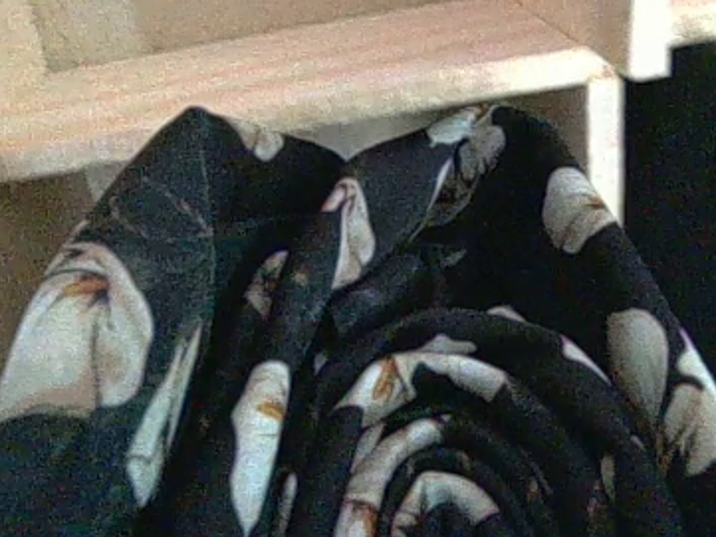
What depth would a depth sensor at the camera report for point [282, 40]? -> The depth is 4.7 inches.
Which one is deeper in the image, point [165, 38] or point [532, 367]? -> It's point [165, 38].
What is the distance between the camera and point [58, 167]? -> Roughly 3.7 inches from the viewpoint.
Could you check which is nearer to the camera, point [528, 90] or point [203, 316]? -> Going with point [203, 316].
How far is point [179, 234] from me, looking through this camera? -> Roughly 2.7 inches.
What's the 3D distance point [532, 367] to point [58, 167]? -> Somewhere around 2.4 inches.
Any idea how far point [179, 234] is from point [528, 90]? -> I get 1.8 inches.
